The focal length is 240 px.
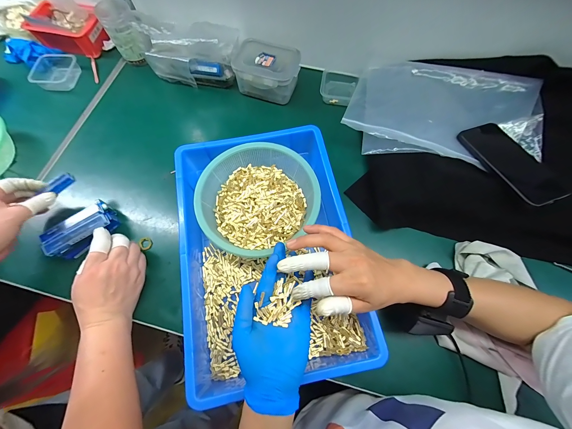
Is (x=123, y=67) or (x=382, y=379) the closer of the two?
(x=382, y=379)

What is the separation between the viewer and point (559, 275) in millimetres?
408

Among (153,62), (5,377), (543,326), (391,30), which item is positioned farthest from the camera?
(391,30)

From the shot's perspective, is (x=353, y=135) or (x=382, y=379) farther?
(x=353, y=135)

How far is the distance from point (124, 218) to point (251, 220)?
24.6cm

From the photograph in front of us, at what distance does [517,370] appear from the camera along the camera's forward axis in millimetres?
341

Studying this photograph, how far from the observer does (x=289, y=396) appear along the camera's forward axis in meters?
0.251

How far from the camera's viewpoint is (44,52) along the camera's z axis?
0.522 meters

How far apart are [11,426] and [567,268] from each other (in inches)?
31.02

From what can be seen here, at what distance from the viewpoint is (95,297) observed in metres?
0.314

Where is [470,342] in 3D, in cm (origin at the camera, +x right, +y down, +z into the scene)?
(26.7, 18.4, 34.6)

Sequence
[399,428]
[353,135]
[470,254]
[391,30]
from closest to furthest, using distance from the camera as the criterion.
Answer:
1. [399,428]
2. [470,254]
3. [353,135]
4. [391,30]

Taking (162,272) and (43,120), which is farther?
(43,120)

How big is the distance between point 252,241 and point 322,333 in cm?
16.9

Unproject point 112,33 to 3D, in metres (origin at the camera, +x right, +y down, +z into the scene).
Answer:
(-0.353, -0.368, 0.488)

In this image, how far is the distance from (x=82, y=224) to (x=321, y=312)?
38.3 centimetres

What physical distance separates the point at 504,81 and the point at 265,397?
0.629m

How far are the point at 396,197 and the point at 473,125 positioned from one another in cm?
18.1

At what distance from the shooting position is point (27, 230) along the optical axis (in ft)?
1.264

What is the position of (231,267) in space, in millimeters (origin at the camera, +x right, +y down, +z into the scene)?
(-86, 85, 383)

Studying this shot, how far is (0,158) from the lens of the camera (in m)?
0.449

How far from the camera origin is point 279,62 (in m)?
0.470

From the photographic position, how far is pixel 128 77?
1.790 ft
